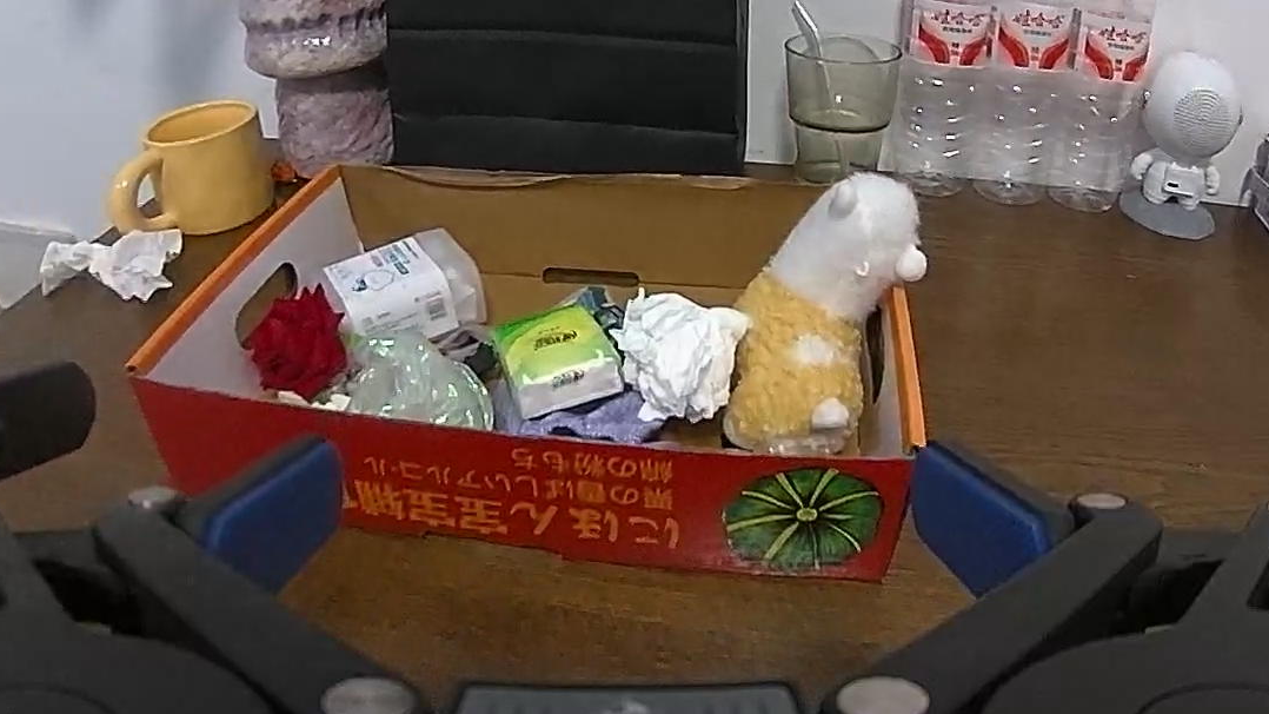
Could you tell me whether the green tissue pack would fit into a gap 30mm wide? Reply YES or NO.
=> NO
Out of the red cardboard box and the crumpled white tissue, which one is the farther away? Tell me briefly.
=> The crumpled white tissue lies farther out.
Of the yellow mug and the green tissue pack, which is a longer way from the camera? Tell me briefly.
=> I think the yellow mug.
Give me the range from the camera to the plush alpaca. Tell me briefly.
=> Close to 383mm.
